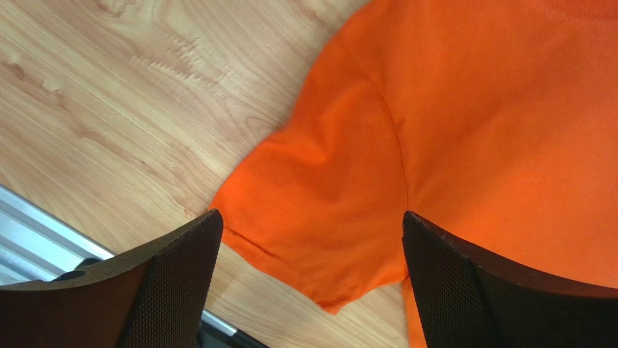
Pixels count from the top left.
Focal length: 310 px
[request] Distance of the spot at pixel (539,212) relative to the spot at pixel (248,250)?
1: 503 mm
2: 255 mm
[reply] 2: 255 mm
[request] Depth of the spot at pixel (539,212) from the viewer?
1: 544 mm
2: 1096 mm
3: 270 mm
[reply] 3: 270 mm
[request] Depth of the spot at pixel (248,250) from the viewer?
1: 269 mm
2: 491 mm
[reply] 1: 269 mm
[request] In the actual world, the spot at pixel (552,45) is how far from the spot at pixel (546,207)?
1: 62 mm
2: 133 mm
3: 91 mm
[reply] 2: 133 mm
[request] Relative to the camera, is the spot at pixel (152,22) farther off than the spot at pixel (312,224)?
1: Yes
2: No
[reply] 2: No
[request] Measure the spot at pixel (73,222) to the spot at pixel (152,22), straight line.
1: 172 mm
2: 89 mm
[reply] 1: 172 mm
